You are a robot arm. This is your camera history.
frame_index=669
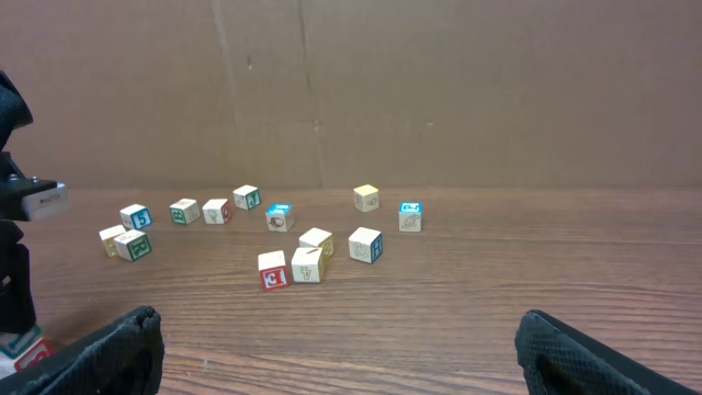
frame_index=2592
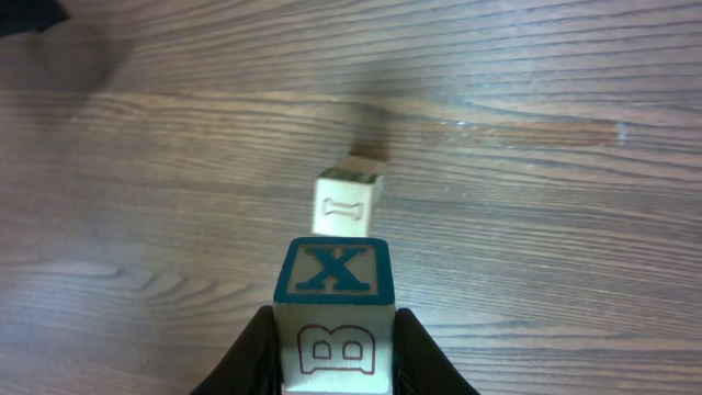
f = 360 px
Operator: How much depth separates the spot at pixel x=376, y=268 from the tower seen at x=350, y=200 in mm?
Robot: by 89 millimetres
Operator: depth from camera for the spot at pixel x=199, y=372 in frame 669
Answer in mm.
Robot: That's 309 millimetres.
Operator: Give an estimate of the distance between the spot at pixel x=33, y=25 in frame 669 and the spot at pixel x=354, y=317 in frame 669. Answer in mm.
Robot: 740 millimetres or so.
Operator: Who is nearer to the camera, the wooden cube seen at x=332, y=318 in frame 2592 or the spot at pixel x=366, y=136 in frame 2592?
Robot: The closer one is the wooden cube seen at x=332, y=318 in frame 2592.
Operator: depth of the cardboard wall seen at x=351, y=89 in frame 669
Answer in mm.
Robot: Around 561 millimetres.
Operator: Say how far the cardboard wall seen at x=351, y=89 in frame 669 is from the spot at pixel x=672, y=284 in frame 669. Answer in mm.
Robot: Estimated: 462 millimetres.
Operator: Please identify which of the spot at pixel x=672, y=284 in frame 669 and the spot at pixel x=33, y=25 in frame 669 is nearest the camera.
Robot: Closer: the spot at pixel x=672, y=284 in frame 669
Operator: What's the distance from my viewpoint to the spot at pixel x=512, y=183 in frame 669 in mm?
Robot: It's roughly 587 millimetres from the lens.
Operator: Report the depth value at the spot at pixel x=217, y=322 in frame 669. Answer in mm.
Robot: The depth is 363 millimetres.
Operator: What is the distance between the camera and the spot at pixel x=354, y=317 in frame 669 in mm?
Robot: Depth: 354 millimetres.
